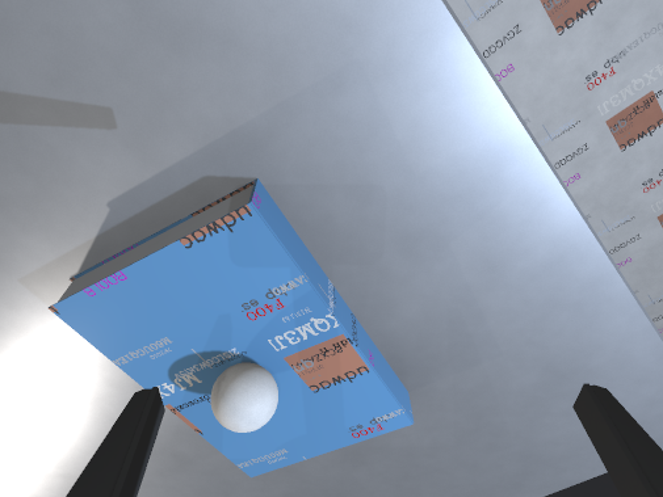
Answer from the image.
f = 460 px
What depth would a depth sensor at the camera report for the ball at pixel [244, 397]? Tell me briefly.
The ball at pixel [244, 397] sits 27.4 centimeters from the camera.

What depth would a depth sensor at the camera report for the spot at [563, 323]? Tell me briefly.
The spot at [563, 323] sits 33.2 centimeters from the camera.

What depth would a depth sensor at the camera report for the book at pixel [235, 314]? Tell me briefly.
The book at pixel [235, 314] sits 28.3 centimeters from the camera.

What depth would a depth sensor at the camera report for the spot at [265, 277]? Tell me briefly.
The spot at [265, 277] sits 26.8 centimeters from the camera.

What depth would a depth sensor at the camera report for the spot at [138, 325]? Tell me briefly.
The spot at [138, 325] sits 28.8 centimeters from the camera.

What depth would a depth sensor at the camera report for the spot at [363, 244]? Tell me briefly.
The spot at [363, 244] sits 29.1 centimeters from the camera.

